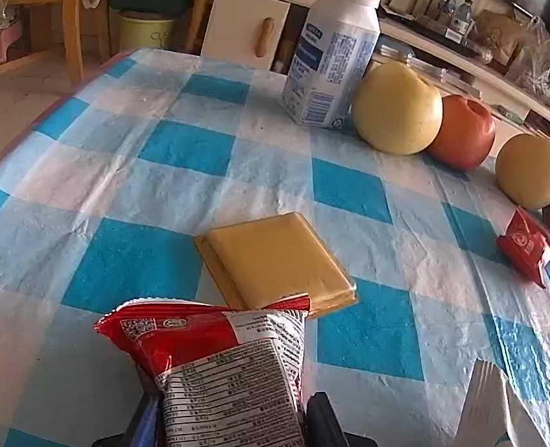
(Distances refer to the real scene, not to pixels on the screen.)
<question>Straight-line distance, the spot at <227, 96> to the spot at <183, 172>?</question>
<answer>0.13 m</answer>
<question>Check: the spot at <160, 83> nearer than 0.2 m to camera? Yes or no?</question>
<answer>no</answer>
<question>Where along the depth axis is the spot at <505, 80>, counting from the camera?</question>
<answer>1.30 m</answer>
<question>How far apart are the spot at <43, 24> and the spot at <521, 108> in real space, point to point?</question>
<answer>2.02 m</answer>
